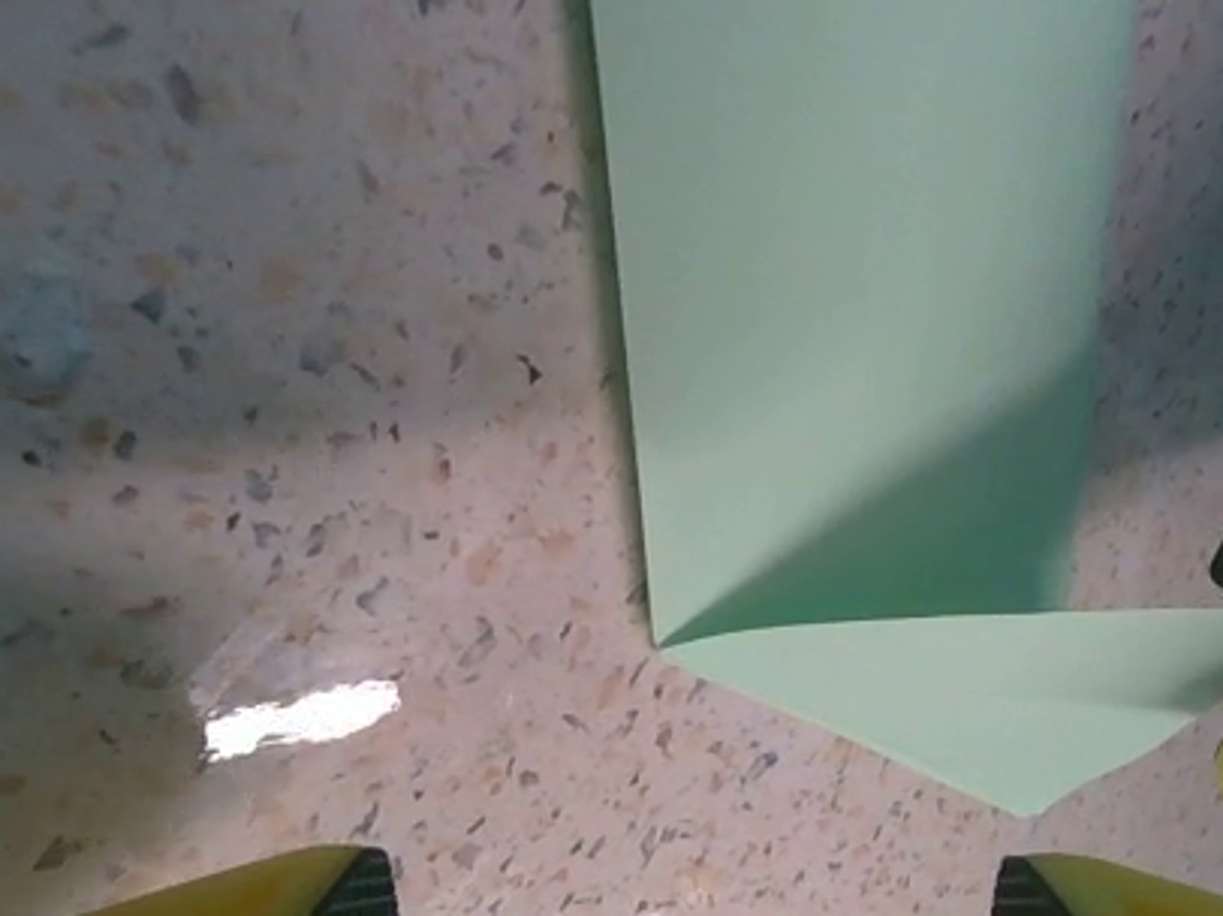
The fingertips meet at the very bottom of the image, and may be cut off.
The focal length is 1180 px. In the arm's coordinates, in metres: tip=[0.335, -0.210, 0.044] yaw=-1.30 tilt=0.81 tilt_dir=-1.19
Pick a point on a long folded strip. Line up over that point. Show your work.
Long folded strip: at (860, 206)
Where the gripper would land: (441, 727)
Gap right in the image ≈ 0.061 m
Gap up in the image ≈ 0.043 m
Image right, in the arm's axes = (cos(yaw), sin(yaw)) = (cos(-1.30), sin(-1.30)) = (0.267, -0.964)
Image up, in the arm's axes = (-sin(yaw), cos(yaw)) = (0.964, 0.267)
Move = gap right × image right + gap up × image up = 0.061 × (0.267, -0.964) + 0.043 × (0.964, 0.267) = (0.058, -0.047) m
Target = tip + move = (0.335, -0.210) + (0.058, -0.047) = (0.393, -0.257) m
Length of the move = √(0.058² + (-0.047)²) = 0.075 m
Lined up to begin with (within 0.02 m)? 0.075 ≥ 0.02, so no
